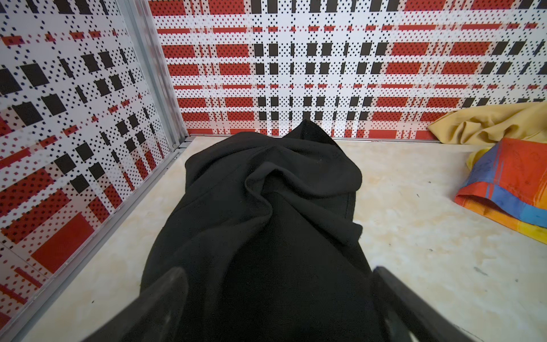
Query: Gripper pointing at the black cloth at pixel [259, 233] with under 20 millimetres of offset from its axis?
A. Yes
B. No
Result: B
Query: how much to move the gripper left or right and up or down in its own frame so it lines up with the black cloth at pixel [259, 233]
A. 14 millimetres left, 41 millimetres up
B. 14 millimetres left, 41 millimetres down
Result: B
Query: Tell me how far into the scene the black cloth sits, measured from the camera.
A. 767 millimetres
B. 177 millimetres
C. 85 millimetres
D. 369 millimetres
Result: B
